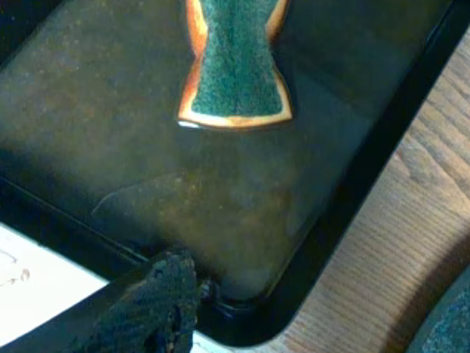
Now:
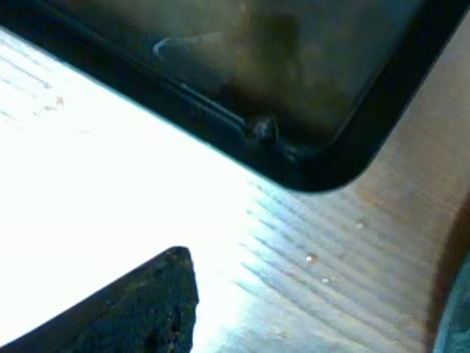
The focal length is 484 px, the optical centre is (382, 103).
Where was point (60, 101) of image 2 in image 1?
[25, 273]
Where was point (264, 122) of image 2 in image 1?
[206, 283]
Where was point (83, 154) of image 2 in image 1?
[39, 321]
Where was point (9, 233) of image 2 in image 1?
out of view
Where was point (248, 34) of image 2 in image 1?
[196, 209]
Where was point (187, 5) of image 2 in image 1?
[147, 187]
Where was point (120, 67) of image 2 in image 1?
[85, 242]
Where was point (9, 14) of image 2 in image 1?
out of view
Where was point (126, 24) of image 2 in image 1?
[94, 205]
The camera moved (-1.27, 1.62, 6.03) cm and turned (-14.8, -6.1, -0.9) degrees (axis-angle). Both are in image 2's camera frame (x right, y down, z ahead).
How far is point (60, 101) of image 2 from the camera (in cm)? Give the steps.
Same point in image 1: (25, 273)
Lens distortion: too large to triangulate
Estimated depth: about 19.4 cm
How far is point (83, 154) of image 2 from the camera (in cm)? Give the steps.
Same point in image 1: (39, 321)
Lens distortion: too large to triangulate
Estimated depth: about 19.9 cm
